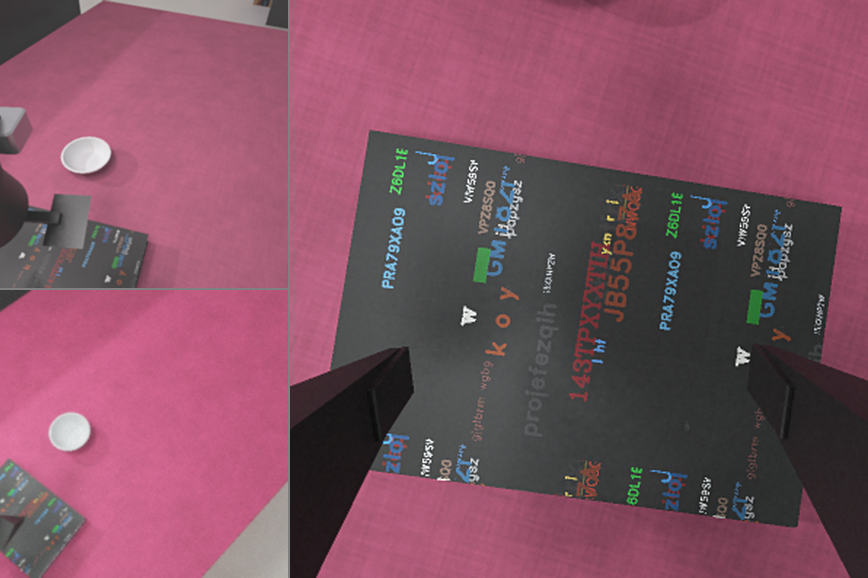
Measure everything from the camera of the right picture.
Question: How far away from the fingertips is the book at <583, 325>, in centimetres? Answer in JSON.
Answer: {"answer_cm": 7.8}

